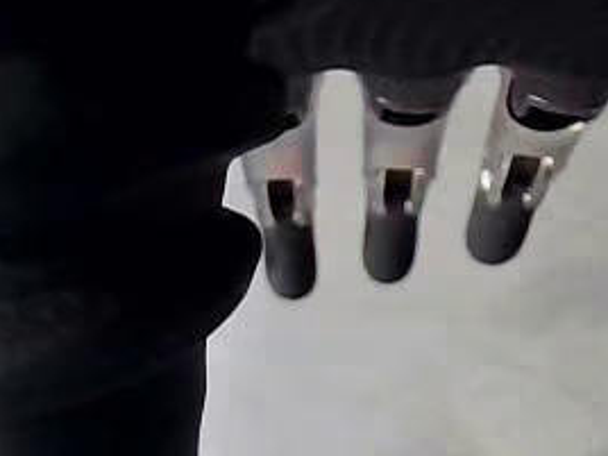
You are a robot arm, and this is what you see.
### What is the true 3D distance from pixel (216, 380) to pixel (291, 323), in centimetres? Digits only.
3.9

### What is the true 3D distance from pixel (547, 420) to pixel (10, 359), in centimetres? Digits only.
28.2

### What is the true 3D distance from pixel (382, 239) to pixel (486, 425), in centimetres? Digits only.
14.6

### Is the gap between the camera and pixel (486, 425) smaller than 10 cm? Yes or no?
no

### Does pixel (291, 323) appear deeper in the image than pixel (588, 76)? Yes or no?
yes

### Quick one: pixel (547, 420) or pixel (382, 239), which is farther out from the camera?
pixel (547, 420)

